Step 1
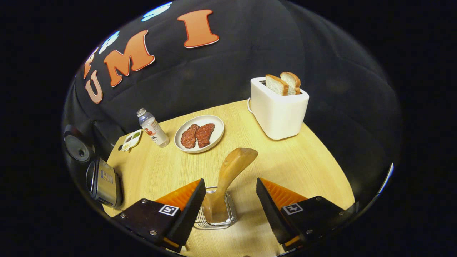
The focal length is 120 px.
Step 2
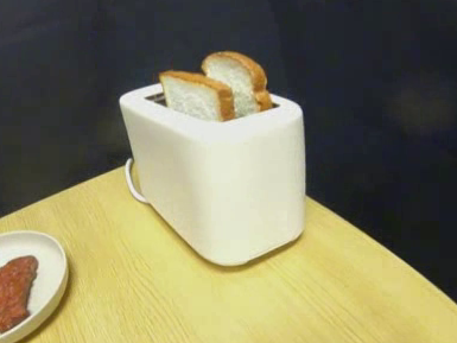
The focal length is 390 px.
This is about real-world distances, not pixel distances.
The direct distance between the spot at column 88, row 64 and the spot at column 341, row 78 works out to 434 mm.
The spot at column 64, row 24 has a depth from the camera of 525 mm.
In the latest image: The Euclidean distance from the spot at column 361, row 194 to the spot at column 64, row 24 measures 618 mm.
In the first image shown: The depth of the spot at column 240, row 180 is 262 mm.
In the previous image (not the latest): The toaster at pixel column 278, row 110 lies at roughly 255 mm from the camera.
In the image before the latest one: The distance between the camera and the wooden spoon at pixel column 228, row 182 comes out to 113 mm.
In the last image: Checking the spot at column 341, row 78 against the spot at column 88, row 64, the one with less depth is the spot at column 88, row 64.
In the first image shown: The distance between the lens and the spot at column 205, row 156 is 343 mm.
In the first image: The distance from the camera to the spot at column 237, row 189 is 244 mm.
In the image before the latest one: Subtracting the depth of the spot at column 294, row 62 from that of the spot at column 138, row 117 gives -149 mm.
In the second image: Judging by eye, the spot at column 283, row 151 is 326 mm from the camera.
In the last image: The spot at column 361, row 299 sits 324 mm from the camera.
